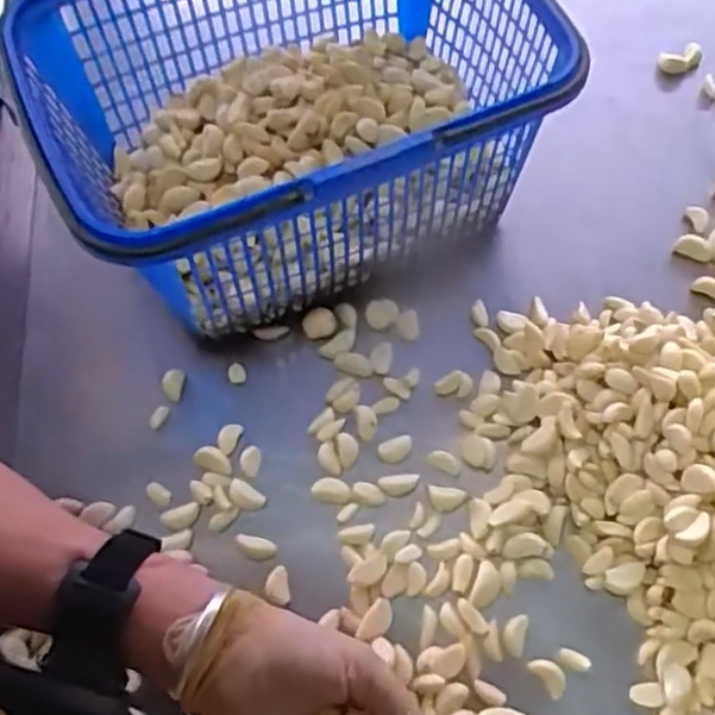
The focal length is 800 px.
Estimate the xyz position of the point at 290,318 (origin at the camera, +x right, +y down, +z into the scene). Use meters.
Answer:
(-0.048, -0.029, 0.592)

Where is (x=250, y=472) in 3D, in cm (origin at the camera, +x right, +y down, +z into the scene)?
(-7.1, 7.7, 54.1)

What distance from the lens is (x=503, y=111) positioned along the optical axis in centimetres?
47.3

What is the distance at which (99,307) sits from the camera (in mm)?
612

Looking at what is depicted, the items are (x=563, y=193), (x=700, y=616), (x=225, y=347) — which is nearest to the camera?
(x=700, y=616)

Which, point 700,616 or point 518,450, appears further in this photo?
point 518,450

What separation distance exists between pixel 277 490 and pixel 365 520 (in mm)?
63

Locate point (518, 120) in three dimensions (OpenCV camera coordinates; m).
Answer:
(0.096, -0.142, 0.475)

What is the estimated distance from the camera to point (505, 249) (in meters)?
0.648

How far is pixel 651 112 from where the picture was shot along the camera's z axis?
69.3 cm

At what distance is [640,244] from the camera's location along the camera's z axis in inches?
24.95

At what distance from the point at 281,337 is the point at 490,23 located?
0.281 meters

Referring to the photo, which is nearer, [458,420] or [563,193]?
[458,420]

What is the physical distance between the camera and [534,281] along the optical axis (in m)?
0.648

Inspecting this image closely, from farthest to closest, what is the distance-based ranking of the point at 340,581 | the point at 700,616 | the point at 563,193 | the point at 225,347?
the point at 563,193
the point at 225,347
the point at 340,581
the point at 700,616

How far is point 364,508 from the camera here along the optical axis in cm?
52.5

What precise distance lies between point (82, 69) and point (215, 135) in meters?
0.099

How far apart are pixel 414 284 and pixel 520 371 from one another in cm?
12.5

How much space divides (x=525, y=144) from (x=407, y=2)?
17.6cm

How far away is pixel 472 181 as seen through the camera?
1.873ft

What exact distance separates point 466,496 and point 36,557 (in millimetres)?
260

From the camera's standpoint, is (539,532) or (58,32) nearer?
(539,532)

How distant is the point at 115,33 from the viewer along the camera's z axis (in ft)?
1.907
